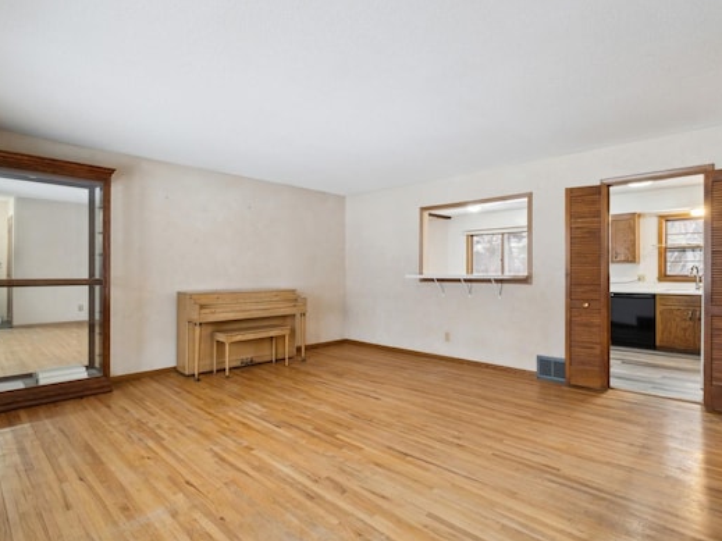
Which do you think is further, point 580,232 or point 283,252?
point 283,252

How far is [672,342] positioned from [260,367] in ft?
19.1

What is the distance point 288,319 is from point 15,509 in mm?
3753

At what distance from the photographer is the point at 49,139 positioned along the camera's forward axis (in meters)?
4.27

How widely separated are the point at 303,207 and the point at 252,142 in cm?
224

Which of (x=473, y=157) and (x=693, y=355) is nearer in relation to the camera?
(x=473, y=157)

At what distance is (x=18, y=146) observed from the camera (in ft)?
13.6

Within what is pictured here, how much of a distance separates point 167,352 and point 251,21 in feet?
13.4

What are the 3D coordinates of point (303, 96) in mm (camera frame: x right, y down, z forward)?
(-409, -1282, 3014)

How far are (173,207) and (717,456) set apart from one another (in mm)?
5586

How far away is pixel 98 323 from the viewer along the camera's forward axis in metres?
4.35

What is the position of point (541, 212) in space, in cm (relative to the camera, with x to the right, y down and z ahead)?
(208, -67, 451)

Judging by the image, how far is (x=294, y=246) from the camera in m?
6.25

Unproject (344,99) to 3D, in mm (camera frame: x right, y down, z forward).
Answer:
(-115, -1280, 3035)

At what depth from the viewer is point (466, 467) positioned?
2.47 m

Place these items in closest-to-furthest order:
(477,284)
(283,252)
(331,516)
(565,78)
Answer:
(331,516) < (565,78) < (477,284) < (283,252)

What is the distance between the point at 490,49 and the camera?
2.25 m

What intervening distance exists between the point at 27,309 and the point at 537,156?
531cm

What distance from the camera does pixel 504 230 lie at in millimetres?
7342

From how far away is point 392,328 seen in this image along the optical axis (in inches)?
244

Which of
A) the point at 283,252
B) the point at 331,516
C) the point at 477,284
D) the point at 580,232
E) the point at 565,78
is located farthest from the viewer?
the point at 283,252

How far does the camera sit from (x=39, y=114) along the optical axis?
11.7 feet
